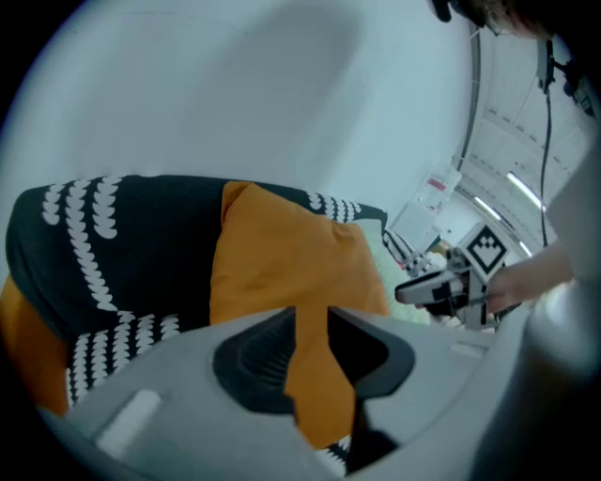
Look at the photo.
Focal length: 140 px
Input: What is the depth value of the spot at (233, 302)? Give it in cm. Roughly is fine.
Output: Around 16 centimetres
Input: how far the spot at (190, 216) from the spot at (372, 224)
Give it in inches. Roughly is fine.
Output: Around 24 inches
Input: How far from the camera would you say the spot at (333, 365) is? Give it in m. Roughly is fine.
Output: Around 0.15 metres
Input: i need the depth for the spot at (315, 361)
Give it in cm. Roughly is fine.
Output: Around 15 centimetres
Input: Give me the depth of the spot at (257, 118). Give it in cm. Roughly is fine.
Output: Around 22 centimetres
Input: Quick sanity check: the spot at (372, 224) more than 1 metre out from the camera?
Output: Nope
